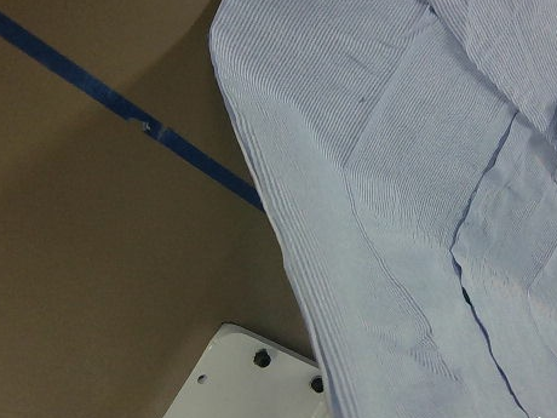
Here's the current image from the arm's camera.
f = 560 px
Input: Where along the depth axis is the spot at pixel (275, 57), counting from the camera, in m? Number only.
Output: 0.350
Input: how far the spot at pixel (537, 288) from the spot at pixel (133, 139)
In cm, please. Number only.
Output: 40.4
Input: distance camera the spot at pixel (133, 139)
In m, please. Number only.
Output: 0.330
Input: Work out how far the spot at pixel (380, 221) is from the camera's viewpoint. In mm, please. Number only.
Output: 412
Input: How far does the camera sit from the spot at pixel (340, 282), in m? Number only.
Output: 0.226
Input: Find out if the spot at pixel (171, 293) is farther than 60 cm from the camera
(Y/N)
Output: N
